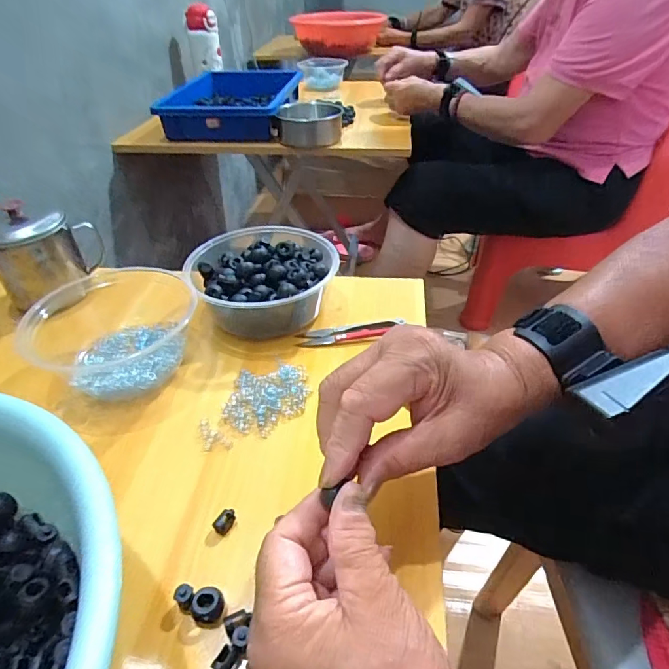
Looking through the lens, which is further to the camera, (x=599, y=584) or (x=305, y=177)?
(x=305, y=177)

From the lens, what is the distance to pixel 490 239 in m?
1.038

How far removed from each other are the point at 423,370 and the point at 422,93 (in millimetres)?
902

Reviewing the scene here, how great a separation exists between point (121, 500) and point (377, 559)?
196 mm

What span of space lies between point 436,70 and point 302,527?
116.8cm

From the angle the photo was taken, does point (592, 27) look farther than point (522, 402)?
Yes

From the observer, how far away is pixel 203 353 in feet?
1.400

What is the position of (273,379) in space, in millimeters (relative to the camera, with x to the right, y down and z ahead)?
(-50, 37, 387)

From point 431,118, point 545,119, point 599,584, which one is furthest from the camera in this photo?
point 431,118

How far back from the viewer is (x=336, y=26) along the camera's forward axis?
152.0cm

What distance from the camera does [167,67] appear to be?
3.630ft

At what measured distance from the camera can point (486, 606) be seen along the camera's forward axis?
0.701 meters

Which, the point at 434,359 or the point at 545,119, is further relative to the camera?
the point at 545,119

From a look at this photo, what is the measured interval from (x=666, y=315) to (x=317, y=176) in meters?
1.362

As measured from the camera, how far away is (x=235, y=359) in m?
0.420

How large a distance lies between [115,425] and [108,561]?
7.32 inches

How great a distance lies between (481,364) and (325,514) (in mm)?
118

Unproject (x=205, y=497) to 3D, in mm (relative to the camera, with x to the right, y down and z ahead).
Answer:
(-91, 114, 328)

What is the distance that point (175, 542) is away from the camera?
1.015ft

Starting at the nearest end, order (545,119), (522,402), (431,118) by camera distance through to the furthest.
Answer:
(522,402)
(545,119)
(431,118)

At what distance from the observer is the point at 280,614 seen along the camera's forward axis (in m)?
0.192

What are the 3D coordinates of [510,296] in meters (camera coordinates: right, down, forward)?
(0.552, -0.118, 1.460)

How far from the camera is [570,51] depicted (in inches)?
31.06
